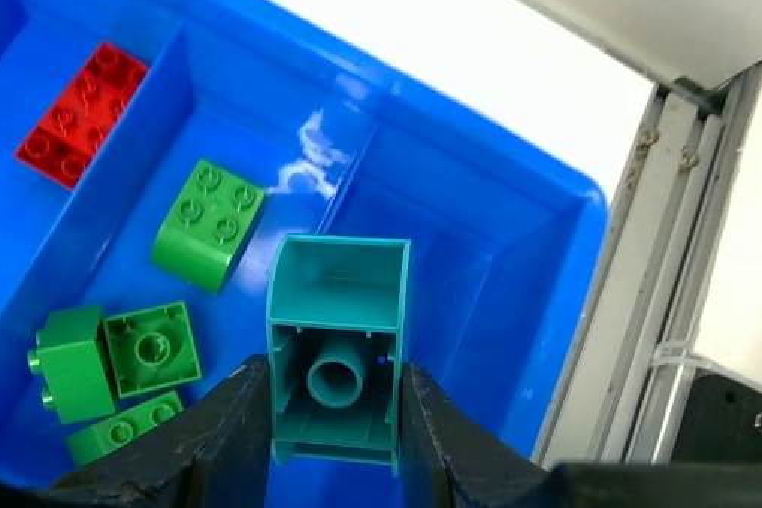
**Between the claim that the green brick at (205, 229) is further left than the red lego at (66, 139) and the claim that the red lego at (66, 139) is further left than the green brick at (205, 229), which is correct, the first claim or the second claim?**
the second claim

**If I poke the right side of the green brick at (205, 229), as seen in the image, does it move closer to the red lego at (66, 139)?**
yes

**The blue tray at (42, 17) would vanish from the frame earliest under a pan in which direction, left or right?**
right

**Reading the image line by line, starting at the top like a page of text, which of the red lego at (66, 139) or the green brick at (205, 229) comes earlier?**
the red lego

